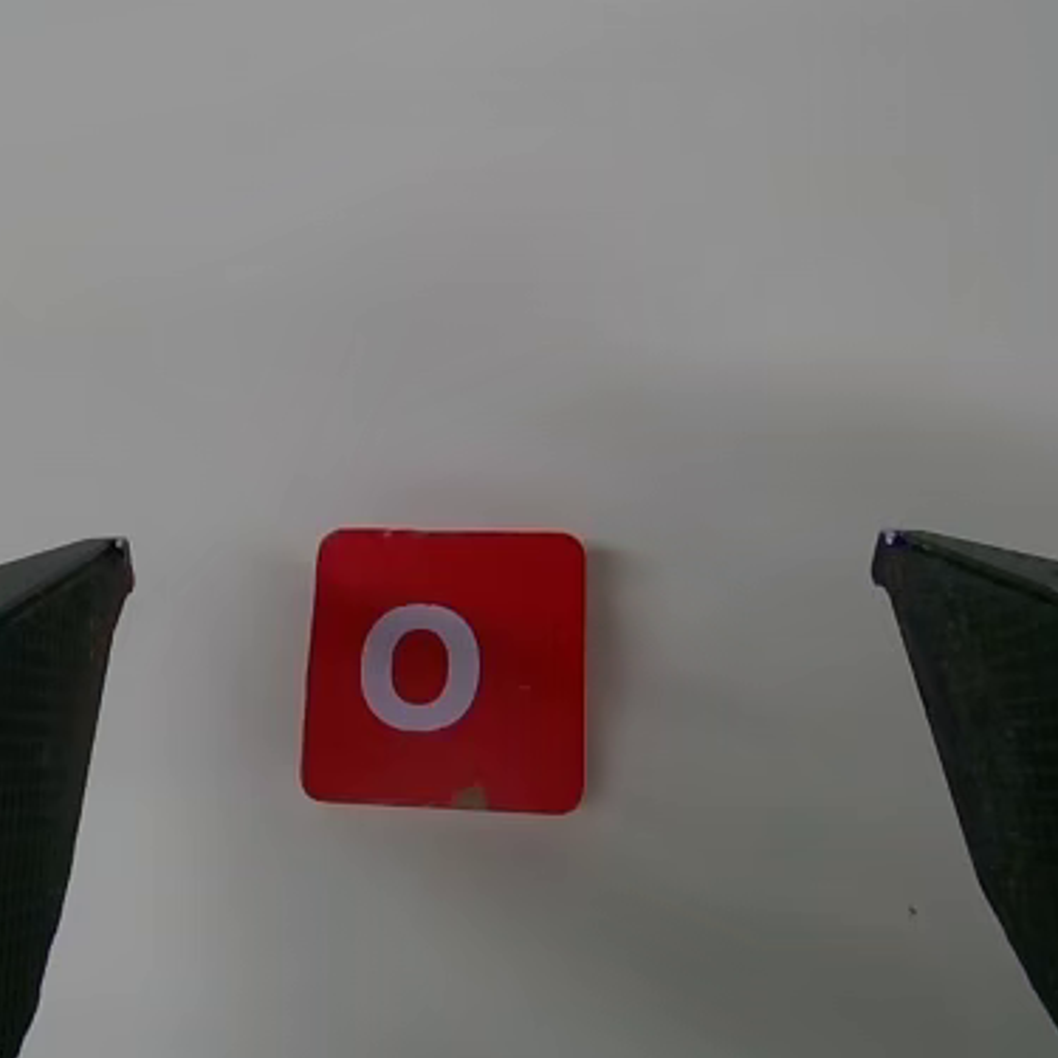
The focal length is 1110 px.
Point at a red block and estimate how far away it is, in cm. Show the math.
Pixel: (447, 695)
Endpoints: (309, 663), (583, 675)
Size in the image = √((583 - 309)² + (675 - 663)²) = 274 px
True size ≈ 2.9 cm
Depth = focal length · true size / size in the image = 1110 · 2.9 / 274 = 11.7 cm
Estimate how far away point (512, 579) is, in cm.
12.1
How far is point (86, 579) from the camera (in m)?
0.091
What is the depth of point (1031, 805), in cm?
7.8
